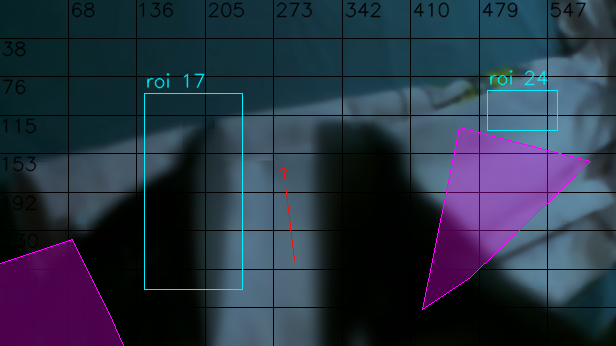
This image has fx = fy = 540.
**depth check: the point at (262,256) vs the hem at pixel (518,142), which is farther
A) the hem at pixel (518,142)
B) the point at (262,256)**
A)

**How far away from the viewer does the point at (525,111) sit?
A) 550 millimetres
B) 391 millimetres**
B)

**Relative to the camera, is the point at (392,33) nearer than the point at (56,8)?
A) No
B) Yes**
A)

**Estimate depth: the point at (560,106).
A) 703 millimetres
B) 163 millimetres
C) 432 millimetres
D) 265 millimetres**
C)

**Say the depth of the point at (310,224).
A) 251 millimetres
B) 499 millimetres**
A)

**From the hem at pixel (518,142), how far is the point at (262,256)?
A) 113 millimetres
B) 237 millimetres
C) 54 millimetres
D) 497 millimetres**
B)

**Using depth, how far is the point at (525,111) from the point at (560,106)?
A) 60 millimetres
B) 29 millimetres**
A)

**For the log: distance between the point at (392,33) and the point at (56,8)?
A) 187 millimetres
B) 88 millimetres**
A)

